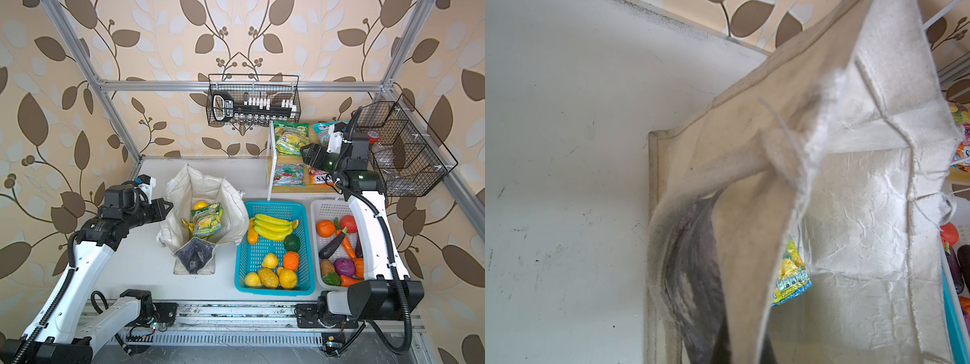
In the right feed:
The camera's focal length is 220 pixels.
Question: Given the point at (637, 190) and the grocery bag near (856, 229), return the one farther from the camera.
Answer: The point at (637, 190)

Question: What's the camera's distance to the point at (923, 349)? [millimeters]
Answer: 209 mm

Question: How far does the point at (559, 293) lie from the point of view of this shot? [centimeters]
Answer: 26.0 cm

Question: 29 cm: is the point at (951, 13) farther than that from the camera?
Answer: Yes

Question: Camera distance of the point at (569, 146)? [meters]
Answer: 0.313 m

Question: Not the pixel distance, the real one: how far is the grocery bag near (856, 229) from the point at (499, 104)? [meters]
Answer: 0.467 m

